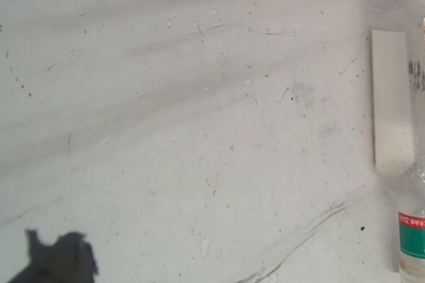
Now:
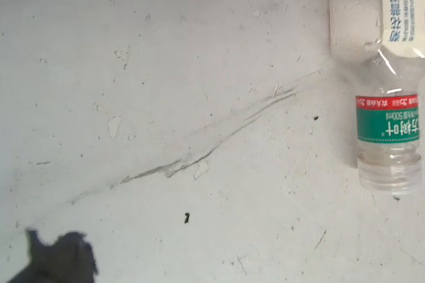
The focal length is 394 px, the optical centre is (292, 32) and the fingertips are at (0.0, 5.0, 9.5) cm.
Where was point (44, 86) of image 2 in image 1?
[152, 215]
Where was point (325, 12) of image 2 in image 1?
[369, 132]
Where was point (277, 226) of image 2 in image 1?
out of view
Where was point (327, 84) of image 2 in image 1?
[371, 196]
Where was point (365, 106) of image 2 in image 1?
[408, 224]
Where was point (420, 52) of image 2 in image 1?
out of view
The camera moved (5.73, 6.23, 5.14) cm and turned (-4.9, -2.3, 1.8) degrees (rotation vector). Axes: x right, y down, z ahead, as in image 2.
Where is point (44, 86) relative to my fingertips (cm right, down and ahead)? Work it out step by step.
Same point in image 1: (152, 215)
Lens distortion: small
Without the rotation = (152, 215) rotated by (4.9, 2.3, -1.8) degrees = (179, 177)
Shift in x = 179 - 44 = 135 px
Pixels from centre = 179 - 292 = -113 px
Depth = (focal length · move right - pixels from centre · move ahead) / shift = (394 · 5.73 - (-113) · 5.14) / 135 = (2257.62 - (-580.82)) / 135 = 2838.44 / 135 = 21.0 cm
Right of the camera ≈ -13.2 cm
Down from the camera ≈ 2.7 cm
Offset = (right, down, depth) - fingertips = (-13.2, 2.7, 21.0) - (0.0, 5.0, 9.5) = (-13.2, -2.3, 11.5) cm
Between the fingers? no
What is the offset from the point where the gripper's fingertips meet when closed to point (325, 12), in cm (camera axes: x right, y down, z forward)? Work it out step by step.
Same point in image 1: (369, 132)
Lens distortion: small, but non-square pixels can throw off triangulation
Depth ≈ 28.7 cm
Right of the camera = (x - centre x) · depth / focal length = (325 - 292) · 28.7 / 394 = 2.4 cm
Down from the camera = (y - centre y) · depth / focal length = (12 - 32) · 28.7 / 394 = -1.5 cm
Offset = (right, down, depth) - fingertips = (2.4, -1.5, 28.7) - (0.0, 5.0, 9.5) = (2.4, -6.5, 19.2) cm
Between the fingers? no
